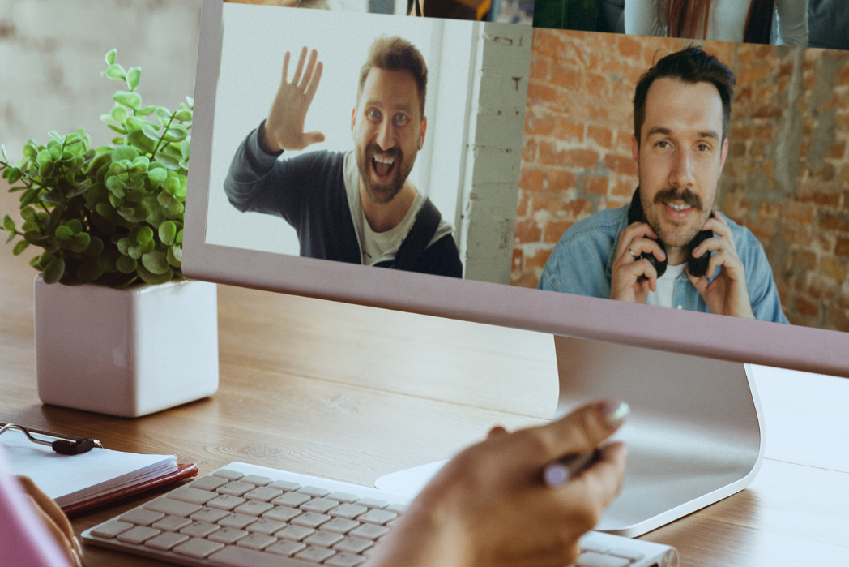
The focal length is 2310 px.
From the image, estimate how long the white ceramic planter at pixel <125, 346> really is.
10.2 centimetres
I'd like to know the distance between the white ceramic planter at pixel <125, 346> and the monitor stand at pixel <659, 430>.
30.1 centimetres
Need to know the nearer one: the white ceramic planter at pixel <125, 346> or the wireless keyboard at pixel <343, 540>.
The wireless keyboard
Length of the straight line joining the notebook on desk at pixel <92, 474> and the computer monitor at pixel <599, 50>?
33.7 centimetres
